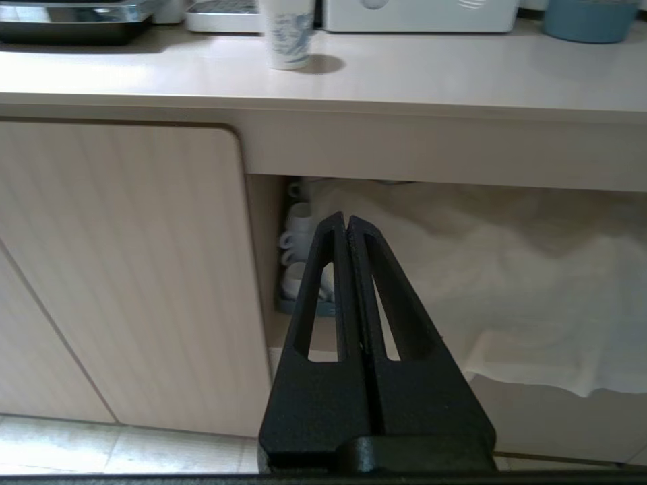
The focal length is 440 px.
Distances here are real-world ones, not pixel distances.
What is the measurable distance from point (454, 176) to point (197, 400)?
29.03 inches

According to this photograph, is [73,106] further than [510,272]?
No

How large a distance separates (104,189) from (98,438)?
80.3 cm

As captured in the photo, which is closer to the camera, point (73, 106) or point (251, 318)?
point (73, 106)

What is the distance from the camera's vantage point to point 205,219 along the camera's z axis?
1.994ft

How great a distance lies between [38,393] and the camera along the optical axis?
101.7cm

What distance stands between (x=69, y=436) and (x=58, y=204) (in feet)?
2.541

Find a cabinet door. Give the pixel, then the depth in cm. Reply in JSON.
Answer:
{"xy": [79, 269], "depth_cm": 70.0}

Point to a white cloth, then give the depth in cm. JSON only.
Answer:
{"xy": [517, 283], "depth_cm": 78.0}

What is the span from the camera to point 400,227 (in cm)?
80.8

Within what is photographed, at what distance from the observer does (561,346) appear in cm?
79.4

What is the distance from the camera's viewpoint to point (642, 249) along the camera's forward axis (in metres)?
0.751

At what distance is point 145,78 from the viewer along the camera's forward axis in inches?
21.10

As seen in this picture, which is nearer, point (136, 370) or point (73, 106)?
point (73, 106)

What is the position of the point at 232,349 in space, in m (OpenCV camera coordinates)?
(-0.171, 0.200, 0.812)

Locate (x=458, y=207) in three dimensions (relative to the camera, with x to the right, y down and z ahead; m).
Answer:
(0.243, -0.064, 0.798)

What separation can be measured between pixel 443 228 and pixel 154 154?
0.502 metres

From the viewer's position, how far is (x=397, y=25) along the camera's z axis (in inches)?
25.97

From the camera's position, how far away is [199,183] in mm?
570
